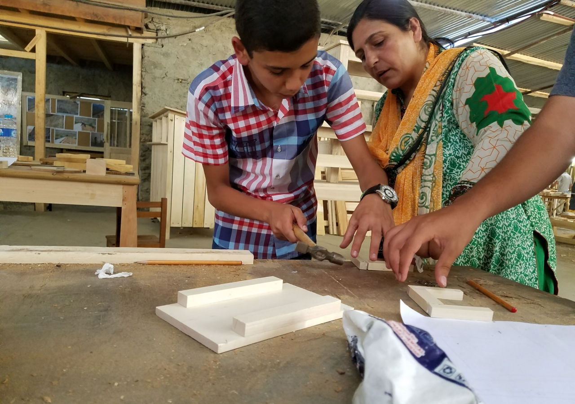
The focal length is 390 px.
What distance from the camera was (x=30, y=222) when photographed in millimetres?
5457

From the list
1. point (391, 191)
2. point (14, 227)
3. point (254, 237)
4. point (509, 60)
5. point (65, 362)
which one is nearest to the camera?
point (65, 362)

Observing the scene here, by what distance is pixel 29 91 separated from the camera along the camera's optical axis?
742cm

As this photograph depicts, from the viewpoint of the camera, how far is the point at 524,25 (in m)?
6.25

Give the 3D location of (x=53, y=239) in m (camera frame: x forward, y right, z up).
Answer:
(4.44, -2.67, -0.43)

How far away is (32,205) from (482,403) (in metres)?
7.75

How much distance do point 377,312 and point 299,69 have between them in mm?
696

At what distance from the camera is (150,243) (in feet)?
9.80

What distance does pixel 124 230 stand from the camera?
2555 millimetres

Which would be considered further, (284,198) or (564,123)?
(284,198)

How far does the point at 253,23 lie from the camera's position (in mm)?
1049

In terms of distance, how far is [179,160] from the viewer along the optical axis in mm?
4750

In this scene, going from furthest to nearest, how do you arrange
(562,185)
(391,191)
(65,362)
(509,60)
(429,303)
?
(562,185) → (509,60) → (391,191) → (429,303) → (65,362)

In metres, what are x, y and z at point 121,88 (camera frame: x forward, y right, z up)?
(8.06, -3.45, 2.36)

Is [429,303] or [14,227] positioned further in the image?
[14,227]

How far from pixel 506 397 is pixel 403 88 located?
1310 millimetres

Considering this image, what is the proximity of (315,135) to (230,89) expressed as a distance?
441 mm

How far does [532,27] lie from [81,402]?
7.83 metres

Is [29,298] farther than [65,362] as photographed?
Yes

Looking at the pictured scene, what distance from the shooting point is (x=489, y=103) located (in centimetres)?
122

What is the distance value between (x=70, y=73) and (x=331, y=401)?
8.85 m

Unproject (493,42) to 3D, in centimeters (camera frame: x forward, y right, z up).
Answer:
(711, 377, 292)

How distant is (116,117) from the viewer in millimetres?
7895
